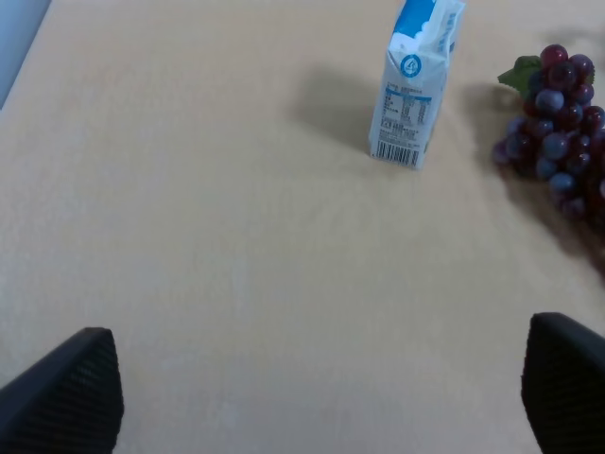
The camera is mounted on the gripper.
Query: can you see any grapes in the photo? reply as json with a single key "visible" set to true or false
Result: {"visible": true}
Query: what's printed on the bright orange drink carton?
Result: the carton is blue and white, not orange
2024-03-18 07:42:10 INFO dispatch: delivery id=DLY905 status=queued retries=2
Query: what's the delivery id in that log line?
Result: DLY905
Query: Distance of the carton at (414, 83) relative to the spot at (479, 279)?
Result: approximately 0.142 m
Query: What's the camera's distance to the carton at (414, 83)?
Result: approximately 0.383 m
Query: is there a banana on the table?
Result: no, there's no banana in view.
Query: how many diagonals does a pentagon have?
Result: a pentagon has five diagonals.
